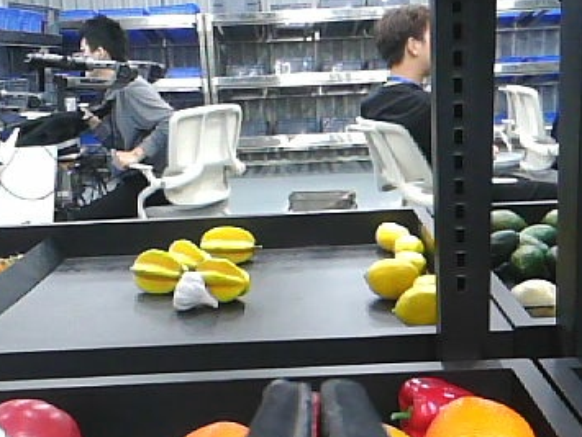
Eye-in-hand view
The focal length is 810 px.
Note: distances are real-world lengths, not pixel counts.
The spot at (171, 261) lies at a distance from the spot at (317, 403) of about 1.26 meters.
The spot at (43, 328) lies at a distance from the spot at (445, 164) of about 0.71 meters.
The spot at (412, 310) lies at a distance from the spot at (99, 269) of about 0.69 meters.
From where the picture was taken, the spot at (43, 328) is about 1.22 meters away.
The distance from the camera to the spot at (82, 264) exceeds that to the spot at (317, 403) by 1.49 meters.
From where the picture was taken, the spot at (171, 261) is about 1.36 meters away.
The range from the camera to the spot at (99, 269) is 1.55 meters.
